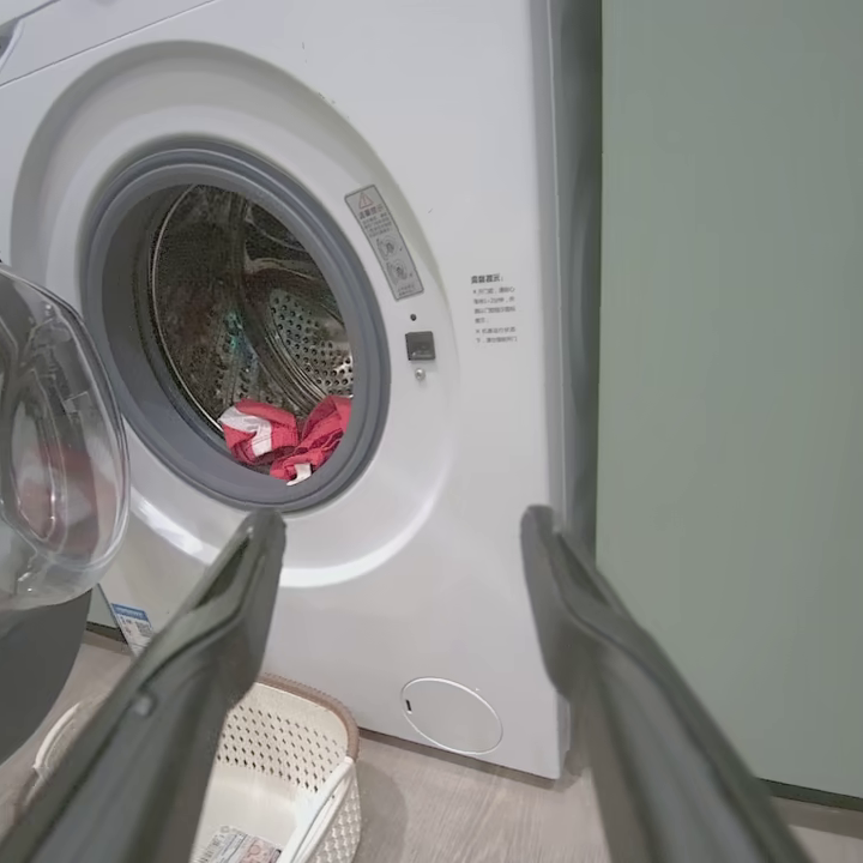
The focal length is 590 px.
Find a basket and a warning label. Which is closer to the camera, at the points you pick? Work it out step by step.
Basket: pixel (284, 798), depth ≈ 68.6 cm
Warning label: pixel (364, 201), depth ≈ 44.1 cm
Compare the depths: 44.1 < 68.6
Answer: warning label
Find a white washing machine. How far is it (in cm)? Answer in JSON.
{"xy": [284, 175], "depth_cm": 46.2}
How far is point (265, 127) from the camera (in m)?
0.444
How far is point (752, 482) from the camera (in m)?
0.424
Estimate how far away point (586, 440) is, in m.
0.464
